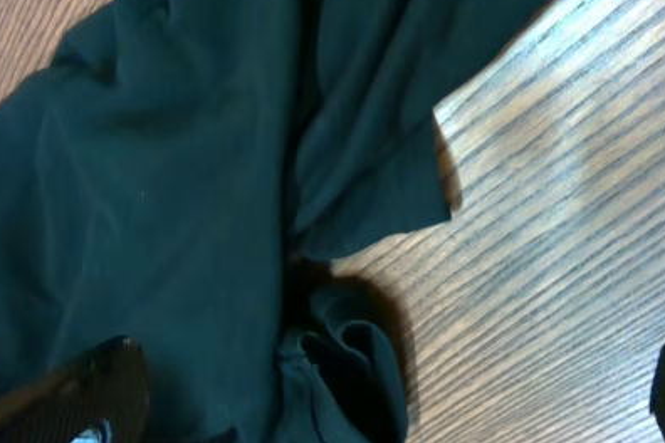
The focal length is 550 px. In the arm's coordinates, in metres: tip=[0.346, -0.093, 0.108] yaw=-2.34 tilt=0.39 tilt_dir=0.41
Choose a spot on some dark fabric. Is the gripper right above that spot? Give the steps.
Dark fabric: pixel (209, 150)
Going straight down, the gripper lands at: (513, 179)
Error right in the picture ≈ -0.128 m
Error up in the picture ≈ 0.001 m
Picture right, in the arm's axes = (cos(yaw), sin(yaw)) = (cos(-2.34), sin(-2.34)) = (-0.696, -0.718)
Picture up, in the arm's axes = (-sin(yaw), cos(yaw)) = (0.718, -0.696)
Move = error right * picture right + error up * picture up = -0.128 * (-0.696, -0.718) + 0.001 * (0.718, -0.696) = (0.090, 0.091) m
Target = tip + move = (0.346, -0.093) + (0.090, 0.091) = (0.436, -0.002) m
Distance to move = sqrt(0.090^2 + 0.091^2) = 0.128 m
Lined up (within 0.02 m)? 0.128 >= 0.02, so no
